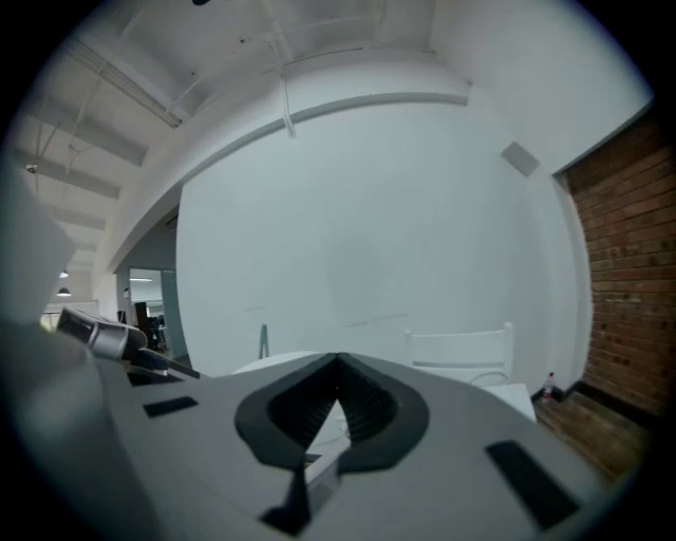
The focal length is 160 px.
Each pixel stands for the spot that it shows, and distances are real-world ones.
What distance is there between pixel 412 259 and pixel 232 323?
3.075 ft

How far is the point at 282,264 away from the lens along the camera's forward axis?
0.715 metres

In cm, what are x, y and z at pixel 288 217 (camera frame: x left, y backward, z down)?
(24.7, -72.8, -26.5)

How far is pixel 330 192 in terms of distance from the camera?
0.707 meters

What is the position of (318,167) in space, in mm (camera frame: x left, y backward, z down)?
(111, -727, -534)

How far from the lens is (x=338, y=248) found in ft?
2.240

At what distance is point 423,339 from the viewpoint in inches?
19.69

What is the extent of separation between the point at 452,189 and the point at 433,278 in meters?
0.446

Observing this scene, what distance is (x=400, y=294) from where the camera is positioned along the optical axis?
2.075ft

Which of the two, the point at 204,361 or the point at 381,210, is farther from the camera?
the point at 204,361

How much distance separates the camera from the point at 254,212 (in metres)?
0.762

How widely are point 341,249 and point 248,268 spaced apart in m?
0.477

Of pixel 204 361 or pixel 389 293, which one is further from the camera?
pixel 204 361

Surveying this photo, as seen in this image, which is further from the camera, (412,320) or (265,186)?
(265,186)

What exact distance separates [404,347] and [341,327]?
27.8cm

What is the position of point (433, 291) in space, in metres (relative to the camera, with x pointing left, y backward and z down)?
(-0.391, -0.613, 0.080)

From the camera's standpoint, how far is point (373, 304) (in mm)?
646

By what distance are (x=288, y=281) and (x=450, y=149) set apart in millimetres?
1089

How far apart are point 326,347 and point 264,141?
4.122ft

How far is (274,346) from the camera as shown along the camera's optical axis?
27.33 inches

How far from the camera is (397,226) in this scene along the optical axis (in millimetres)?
653
